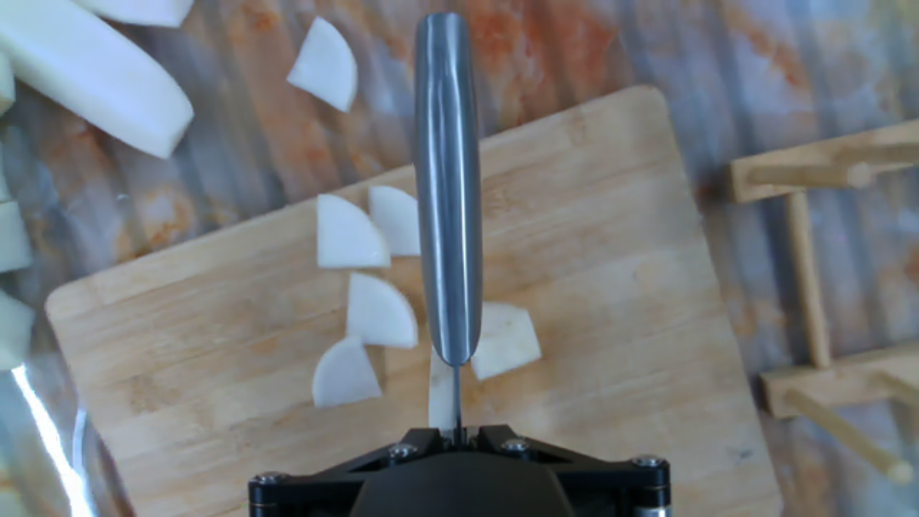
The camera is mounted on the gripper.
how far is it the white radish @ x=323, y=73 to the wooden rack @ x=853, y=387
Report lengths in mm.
315 mm
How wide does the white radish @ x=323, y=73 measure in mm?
32 mm
